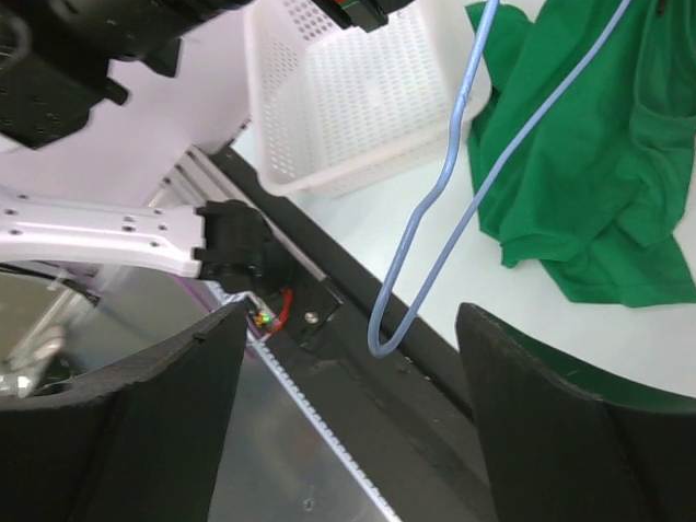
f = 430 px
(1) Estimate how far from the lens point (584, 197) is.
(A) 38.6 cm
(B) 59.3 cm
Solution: A
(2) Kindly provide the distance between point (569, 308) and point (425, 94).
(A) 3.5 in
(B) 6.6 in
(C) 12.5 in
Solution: C
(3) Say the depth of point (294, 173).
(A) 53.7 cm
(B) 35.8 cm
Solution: A
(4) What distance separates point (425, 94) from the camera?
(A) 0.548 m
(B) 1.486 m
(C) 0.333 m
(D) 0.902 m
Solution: A
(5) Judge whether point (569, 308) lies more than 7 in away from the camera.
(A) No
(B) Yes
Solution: B
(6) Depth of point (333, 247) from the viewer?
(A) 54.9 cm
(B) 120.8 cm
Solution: A
